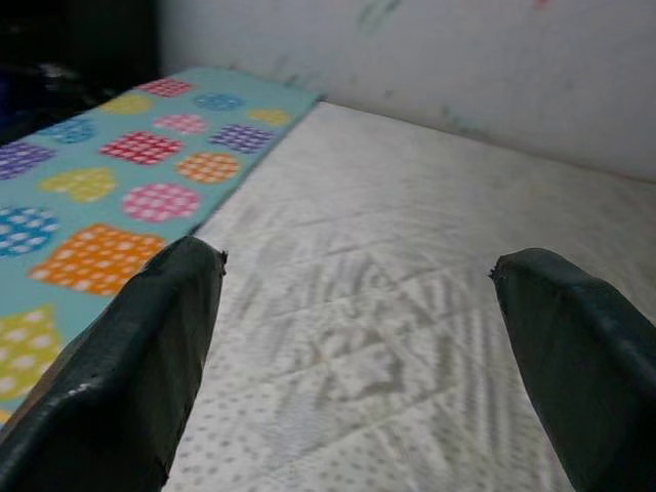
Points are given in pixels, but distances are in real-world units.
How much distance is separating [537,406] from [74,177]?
87.5cm

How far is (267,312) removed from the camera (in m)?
0.590

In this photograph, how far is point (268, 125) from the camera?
1107 mm

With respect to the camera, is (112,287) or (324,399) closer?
(324,399)

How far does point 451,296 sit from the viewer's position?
68.2 cm

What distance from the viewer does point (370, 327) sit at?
59.9 cm

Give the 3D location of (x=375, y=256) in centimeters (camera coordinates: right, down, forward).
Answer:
(8.4, 2.5, 73.5)

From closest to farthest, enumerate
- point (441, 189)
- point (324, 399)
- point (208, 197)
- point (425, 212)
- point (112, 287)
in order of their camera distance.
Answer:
point (324, 399)
point (112, 287)
point (208, 197)
point (425, 212)
point (441, 189)

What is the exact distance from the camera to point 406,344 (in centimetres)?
58.3

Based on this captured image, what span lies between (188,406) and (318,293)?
1.826 feet

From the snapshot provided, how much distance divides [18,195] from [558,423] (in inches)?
33.68

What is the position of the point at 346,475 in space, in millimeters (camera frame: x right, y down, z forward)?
(20, 239, 429)

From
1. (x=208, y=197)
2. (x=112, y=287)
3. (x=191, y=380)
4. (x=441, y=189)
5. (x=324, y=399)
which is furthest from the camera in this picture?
(x=441, y=189)

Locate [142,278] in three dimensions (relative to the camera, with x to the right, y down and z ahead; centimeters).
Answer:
(-3.3, 0.6, 7.4)

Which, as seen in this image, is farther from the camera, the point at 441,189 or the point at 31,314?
the point at 441,189

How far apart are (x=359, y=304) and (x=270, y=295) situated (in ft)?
0.440

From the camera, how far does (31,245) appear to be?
618 mm

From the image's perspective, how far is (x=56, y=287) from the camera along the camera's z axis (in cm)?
56.2

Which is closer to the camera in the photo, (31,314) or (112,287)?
(31,314)

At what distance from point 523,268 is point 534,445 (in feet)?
1.653

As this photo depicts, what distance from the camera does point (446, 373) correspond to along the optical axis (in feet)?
1.818

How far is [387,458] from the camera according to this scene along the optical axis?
0.450 meters

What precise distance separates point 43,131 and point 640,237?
1.351m
